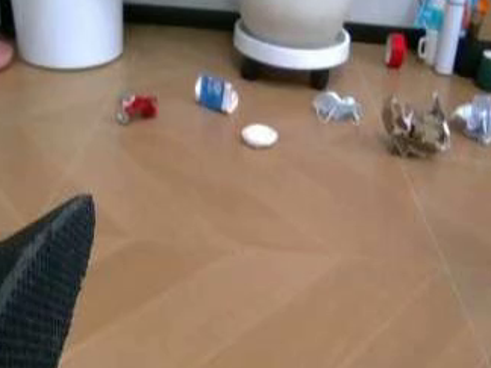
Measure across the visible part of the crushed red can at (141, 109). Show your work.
Physical size ≈ 10.5 cm
Opposite edges: (118, 109), (156, 109)
Apparent size = 156 - 118 = 38 px
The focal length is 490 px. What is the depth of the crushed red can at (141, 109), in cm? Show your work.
Depth = focal length * physical size / apparent size = 490 * 10.5 / 38 = 135.4 cm
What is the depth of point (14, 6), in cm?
156.3
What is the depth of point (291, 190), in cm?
114.1
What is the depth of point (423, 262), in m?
0.967
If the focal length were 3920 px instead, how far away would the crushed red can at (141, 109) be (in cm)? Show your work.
Depth = focal length * physical size / apparent size = 3920 * 10.5 / 38 = 1083.2 cm
